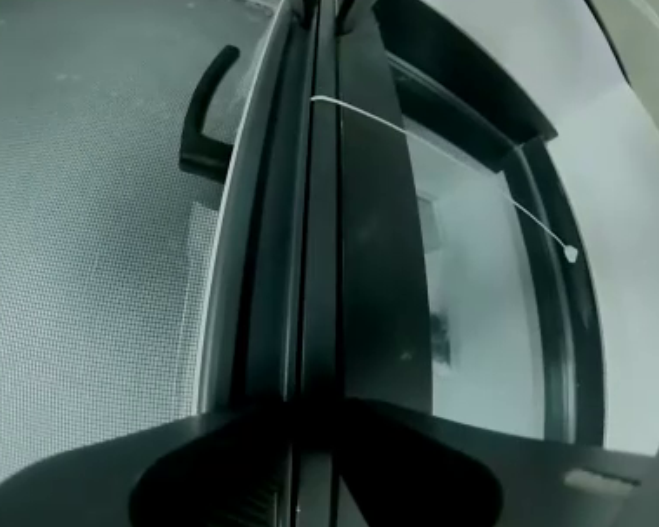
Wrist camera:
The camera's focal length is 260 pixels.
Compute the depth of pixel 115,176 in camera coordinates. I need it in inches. 6.2 inches
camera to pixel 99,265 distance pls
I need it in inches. 5.5 inches
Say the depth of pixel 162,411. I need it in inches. 5.4 inches
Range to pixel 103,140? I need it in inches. 6.2 inches
